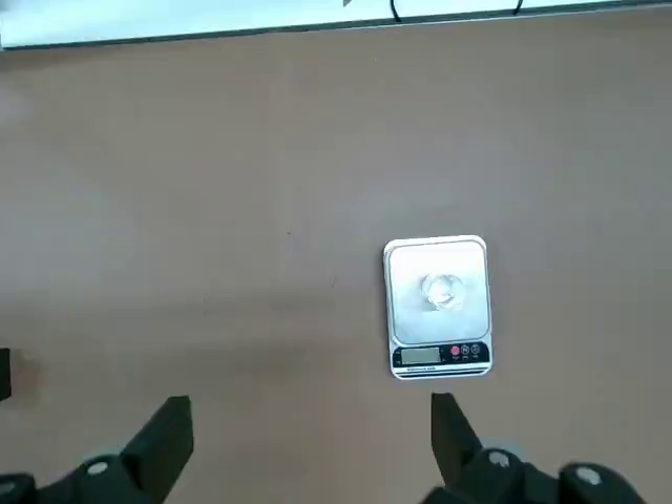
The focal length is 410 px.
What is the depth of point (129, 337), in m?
0.614
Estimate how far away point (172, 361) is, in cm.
61.3
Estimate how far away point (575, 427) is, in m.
0.599
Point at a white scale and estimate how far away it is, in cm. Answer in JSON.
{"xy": [439, 328], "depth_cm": 57.7}
